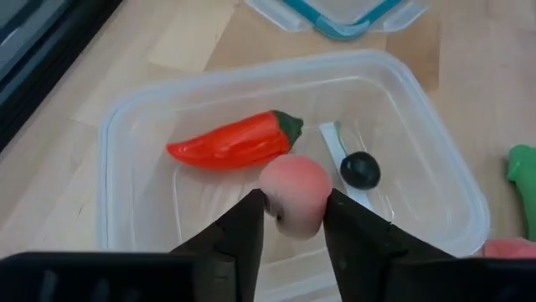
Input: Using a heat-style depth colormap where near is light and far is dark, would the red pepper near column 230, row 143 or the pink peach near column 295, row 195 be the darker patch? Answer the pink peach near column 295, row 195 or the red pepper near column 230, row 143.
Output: The red pepper
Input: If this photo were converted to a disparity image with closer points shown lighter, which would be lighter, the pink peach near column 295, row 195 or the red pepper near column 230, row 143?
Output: The pink peach
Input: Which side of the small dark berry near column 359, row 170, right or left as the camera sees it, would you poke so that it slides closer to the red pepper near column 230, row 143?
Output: Right
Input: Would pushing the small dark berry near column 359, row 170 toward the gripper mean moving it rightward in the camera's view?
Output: No
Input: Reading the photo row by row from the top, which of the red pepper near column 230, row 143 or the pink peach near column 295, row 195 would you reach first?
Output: The red pepper
